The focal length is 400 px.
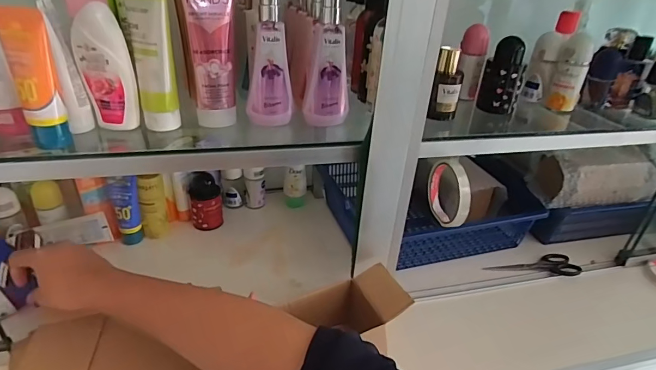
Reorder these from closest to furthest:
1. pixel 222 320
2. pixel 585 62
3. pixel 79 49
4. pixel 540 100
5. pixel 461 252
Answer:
pixel 222 320 < pixel 79 49 < pixel 585 62 < pixel 540 100 < pixel 461 252

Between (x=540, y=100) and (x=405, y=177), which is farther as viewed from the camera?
(x=540, y=100)

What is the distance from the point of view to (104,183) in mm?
606

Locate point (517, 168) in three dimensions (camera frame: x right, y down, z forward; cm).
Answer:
(34.5, -3.0, 72.6)

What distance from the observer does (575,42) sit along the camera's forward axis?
0.555 m

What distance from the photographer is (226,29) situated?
435 millimetres

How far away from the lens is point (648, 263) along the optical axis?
2.281 feet

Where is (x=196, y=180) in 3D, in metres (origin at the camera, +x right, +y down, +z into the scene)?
(-0.224, -0.007, 0.679)

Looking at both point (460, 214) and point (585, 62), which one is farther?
point (585, 62)

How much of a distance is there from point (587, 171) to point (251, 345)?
0.592 meters

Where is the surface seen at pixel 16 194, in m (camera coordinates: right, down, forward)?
(-0.470, 0.014, 0.601)

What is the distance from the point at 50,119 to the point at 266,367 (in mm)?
309

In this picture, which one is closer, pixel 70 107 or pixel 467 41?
pixel 70 107

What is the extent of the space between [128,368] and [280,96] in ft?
1.103

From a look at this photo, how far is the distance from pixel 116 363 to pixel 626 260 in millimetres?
786

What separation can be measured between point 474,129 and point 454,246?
0.735 ft

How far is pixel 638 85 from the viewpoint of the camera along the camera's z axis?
23.66 inches

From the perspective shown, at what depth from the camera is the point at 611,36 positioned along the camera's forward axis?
0.604m

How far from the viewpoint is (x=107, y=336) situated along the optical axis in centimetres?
43.6

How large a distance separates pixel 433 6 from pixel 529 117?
13.63 inches

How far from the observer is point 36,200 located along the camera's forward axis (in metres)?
0.604

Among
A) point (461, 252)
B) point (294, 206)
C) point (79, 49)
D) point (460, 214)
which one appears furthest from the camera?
point (294, 206)

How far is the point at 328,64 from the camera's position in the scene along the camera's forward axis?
0.448 metres
